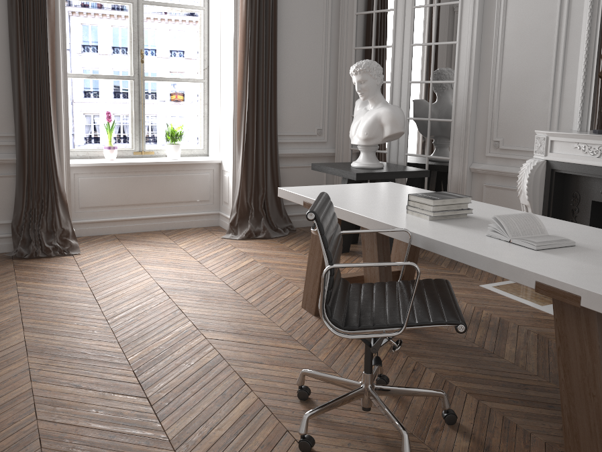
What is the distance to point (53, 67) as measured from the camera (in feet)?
15.6

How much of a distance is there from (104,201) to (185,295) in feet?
6.70

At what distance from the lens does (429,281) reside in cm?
257

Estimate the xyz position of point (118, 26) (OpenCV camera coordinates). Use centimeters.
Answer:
(-260, -284, 832)

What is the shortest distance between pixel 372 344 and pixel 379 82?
3179mm

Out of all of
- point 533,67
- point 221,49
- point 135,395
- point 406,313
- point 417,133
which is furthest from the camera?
point 221,49

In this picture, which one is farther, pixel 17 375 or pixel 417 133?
pixel 417 133

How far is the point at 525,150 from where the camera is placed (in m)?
4.72

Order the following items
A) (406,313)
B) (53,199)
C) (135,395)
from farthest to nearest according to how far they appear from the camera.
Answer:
(53,199), (135,395), (406,313)

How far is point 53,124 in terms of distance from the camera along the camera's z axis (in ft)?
15.9

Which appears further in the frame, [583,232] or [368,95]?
[368,95]

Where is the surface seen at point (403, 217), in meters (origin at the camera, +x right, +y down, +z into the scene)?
(0.51, -0.04, 2.94)

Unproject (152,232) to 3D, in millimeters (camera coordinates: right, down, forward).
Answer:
(-1449, 63, 5801)

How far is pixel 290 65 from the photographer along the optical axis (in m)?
5.83

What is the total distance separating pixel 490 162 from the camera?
4971 millimetres

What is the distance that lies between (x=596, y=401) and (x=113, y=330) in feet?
8.15

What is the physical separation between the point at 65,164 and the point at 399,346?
3.81 metres

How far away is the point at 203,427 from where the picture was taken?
8.03 ft

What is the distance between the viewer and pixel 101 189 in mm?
5579

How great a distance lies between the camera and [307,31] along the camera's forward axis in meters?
5.84

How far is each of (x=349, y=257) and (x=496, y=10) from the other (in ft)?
7.77

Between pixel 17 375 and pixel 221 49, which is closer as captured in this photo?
pixel 17 375

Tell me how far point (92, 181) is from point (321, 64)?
99.0 inches
